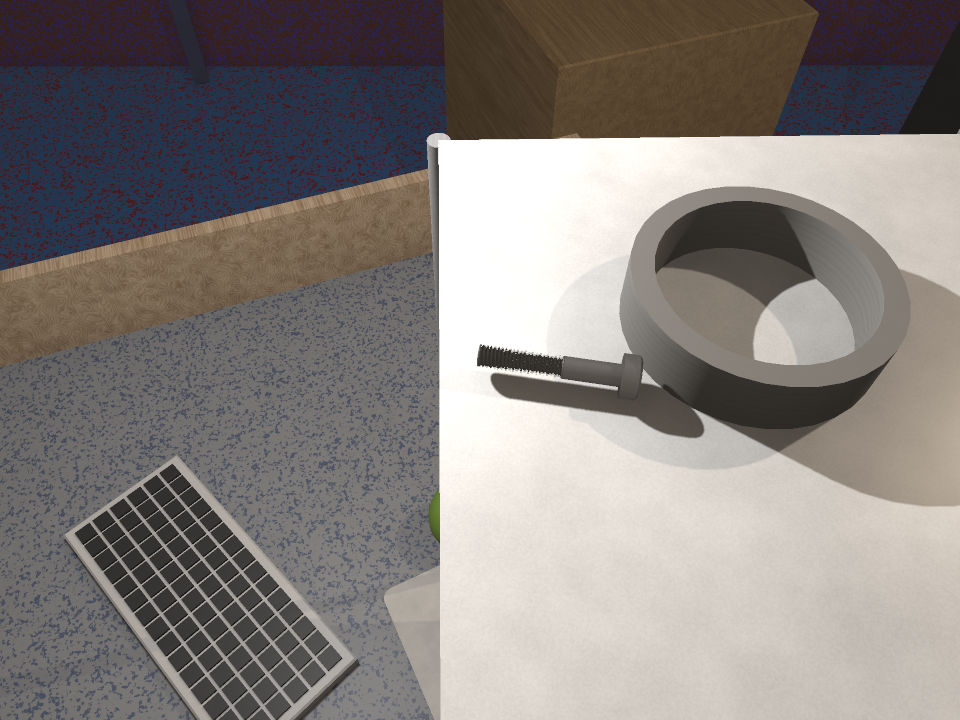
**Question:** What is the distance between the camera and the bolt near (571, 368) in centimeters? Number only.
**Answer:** 24.7

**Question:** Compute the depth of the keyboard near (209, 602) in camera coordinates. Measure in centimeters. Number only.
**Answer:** 71.0

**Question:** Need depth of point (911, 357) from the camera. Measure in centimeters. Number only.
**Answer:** 26.5

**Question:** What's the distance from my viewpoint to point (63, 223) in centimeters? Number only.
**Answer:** 220.8

